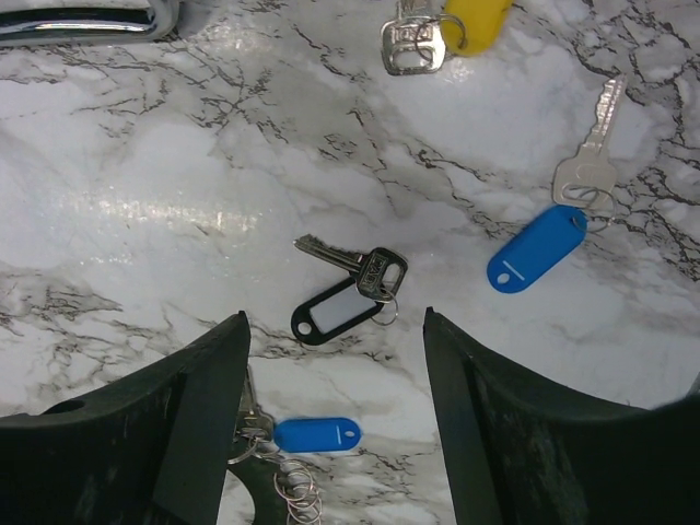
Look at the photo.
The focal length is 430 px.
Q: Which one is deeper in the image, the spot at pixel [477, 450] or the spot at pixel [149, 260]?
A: the spot at pixel [149, 260]
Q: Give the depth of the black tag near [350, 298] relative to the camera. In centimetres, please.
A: approximately 20.5 centimetres
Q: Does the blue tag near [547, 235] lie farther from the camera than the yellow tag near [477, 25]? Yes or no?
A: yes
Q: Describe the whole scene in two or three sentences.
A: Several metal keys with plastic tags in blue, black and yellow are spread over a white marble-patterned surface with dark veins. Two black gripper fingers reach in from the bottom, with a key and black tag just beyond the gap between them. A bunch of small metal rings lies near the left finger, and part of a shiny metallic object shows in the top left corner.
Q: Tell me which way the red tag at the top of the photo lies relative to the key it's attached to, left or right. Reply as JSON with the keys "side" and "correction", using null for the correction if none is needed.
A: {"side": "right", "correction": "The tag at the top is yellow, not red."}
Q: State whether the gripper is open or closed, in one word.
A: Open
